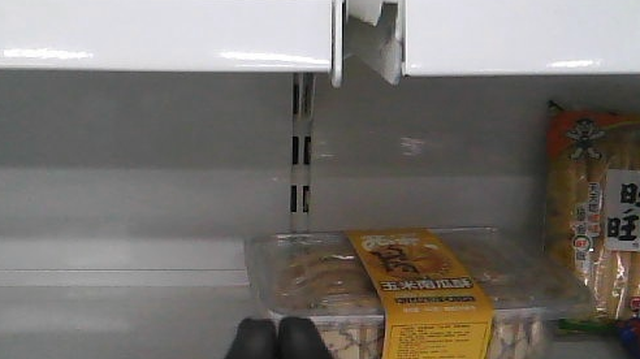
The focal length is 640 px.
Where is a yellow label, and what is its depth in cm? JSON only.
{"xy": [439, 312], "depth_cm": 42.8}
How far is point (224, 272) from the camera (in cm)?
65.5
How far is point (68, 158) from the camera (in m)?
0.62
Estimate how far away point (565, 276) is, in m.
0.49
